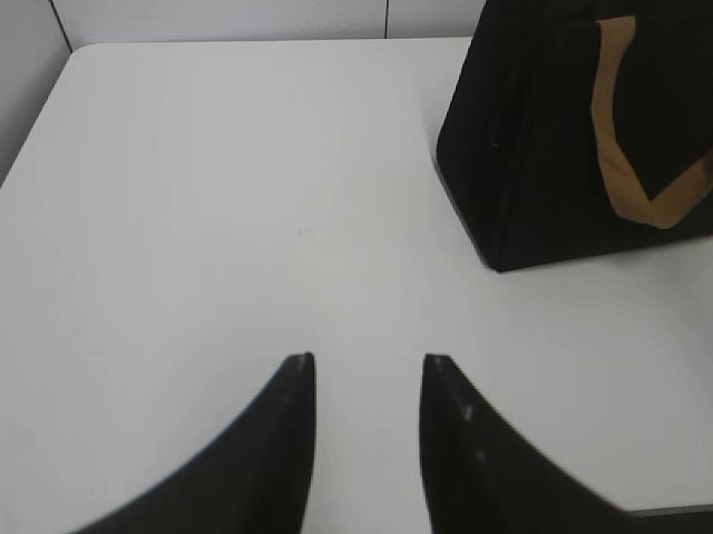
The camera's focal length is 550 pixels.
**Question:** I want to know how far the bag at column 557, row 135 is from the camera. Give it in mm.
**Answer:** 375

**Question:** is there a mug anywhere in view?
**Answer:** No, no mug.

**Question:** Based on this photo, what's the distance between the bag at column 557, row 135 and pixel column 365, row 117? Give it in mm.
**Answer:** 254

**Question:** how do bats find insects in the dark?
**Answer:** Most insect-eating bats use echolocation, making high-pitched calls and listening for the echoes.

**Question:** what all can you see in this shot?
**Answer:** A white tabletop, a black fabric item with a tan strip, and two dark gripper fingers.

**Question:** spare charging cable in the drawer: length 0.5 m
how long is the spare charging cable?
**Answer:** 0.5 m

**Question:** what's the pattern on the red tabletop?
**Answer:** The tabletop is actually white, and it looks plain with no pattern.

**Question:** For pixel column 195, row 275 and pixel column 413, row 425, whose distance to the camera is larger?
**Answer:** pixel column 195, row 275

